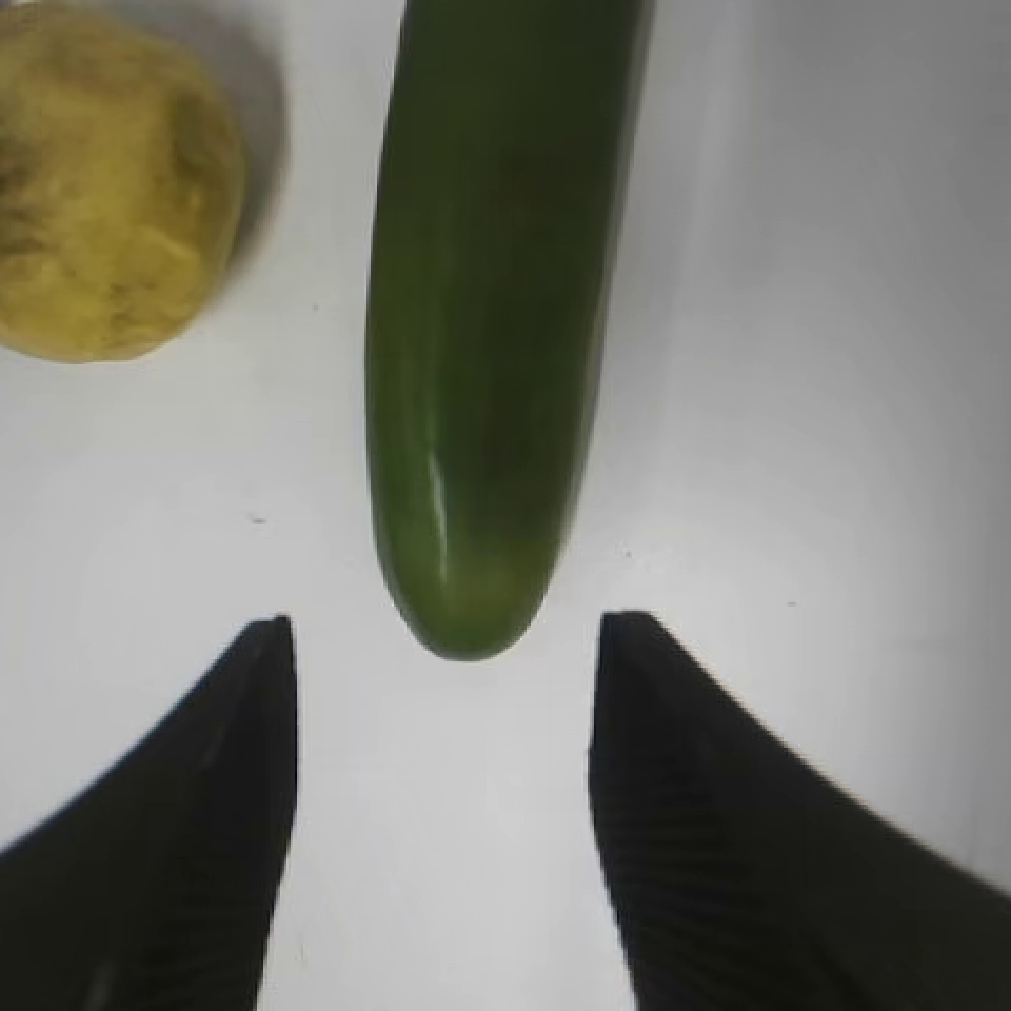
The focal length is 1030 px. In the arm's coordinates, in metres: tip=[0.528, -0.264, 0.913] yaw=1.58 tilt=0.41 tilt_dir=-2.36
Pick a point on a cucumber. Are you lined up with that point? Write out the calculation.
Cucumber: at (510, 100)
Where the gripper would land: (567, 530)
Error right in the image ~ -0.009 m
Error up in the image ~ 0.082 m
Image right, in the arm's axes = (cos(yaw), sin(yaw)) = (cos(1.58), sin(1.58)) = (-0.009, 1.000)
Image up, in the arm's axes = (-sin(yaw), cos(yaw)) = (-1.000, -0.009)
Move = error right * image right + error up * image up = -0.009 * (-0.009, 1.000) + 0.082 * (-1.000, -0.009) = (-0.082, -0.010) m
New position = tip + move = (0.528, -0.264) + (-0.082, -0.010) = (0.446, -0.274) m
Length of the move = sqrt((-0.082)**2 + (-0.010)**2) = 0.083 m
Lined up (within 0.02 m)? 0.083 >= 0.02, so no
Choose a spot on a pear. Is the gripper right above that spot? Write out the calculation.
Pear: at (51, 194)
Where the gripper would land: (567, 530)
Error right in the image ~ -0.090 m
Error up in the image ~ 0.065 m
Image right, in the arm's axes = (cos(yaw), sin(yaw)) = (cos(1.58), sin(1.58)) = (-0.009, 1.000)
Image up, in the arm's axes = (-sin(yaw), cos(yaw)) = (-1.000, -0.009)
Move = error right * image right + error up * image up = -0.090 * (-0.009, 1.000) + 0.065 * (-1.000, -0.009) = (-0.064, -0.091) m
New position = tip + move = (0.528, -0.264) + (-0.064, -0.091) = (0.464, -0.355) m
Length of the move = sqrt((-0.064)**2 + (-0.091)**2) = 0.111 m
Lined up (within 0.02 m)? 0.111 >= 0.02, so no
